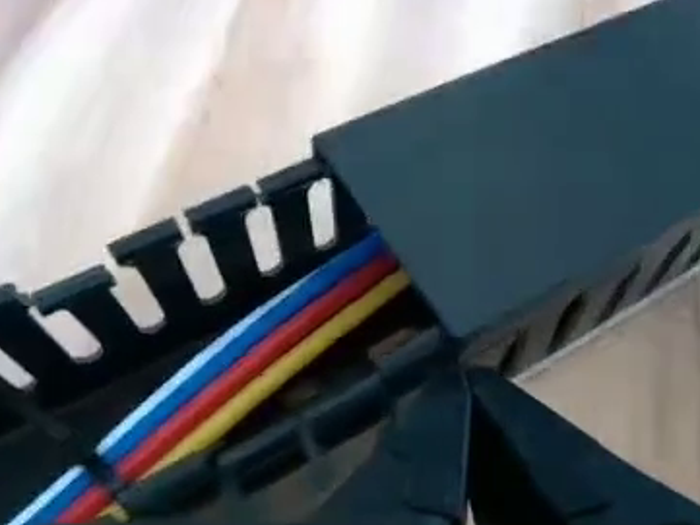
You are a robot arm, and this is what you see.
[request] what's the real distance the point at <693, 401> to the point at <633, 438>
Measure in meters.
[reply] 0.017 meters
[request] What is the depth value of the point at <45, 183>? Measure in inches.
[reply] 6.9 inches
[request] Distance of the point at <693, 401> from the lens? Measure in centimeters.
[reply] 13.5 centimeters
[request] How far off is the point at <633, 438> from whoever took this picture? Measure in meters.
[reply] 0.133 meters
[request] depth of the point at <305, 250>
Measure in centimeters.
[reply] 13.6 centimeters
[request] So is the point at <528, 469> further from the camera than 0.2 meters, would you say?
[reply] No
